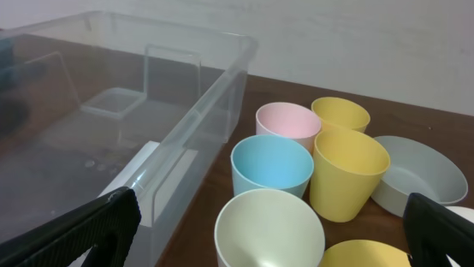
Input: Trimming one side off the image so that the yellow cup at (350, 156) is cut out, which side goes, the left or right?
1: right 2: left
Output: 1
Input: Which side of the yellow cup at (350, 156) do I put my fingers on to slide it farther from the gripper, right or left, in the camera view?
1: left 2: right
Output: 1
